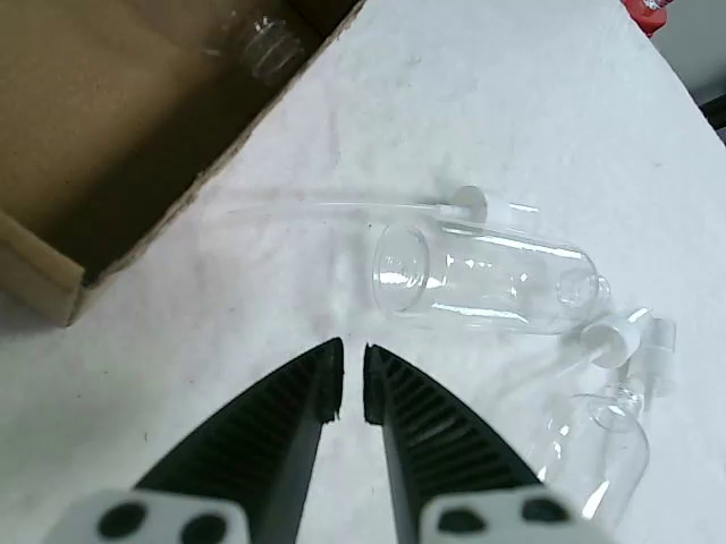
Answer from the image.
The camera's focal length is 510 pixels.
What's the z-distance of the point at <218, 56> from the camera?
about 18.1 cm

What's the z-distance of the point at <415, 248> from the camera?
about 21.4 cm

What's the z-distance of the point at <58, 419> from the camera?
about 13.5 cm

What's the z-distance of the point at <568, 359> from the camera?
about 25.3 cm

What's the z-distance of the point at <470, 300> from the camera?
about 22.4 cm

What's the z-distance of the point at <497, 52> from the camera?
about 28.0 cm

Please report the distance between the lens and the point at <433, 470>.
about 8.8 cm

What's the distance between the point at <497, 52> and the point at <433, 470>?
about 25.3 cm

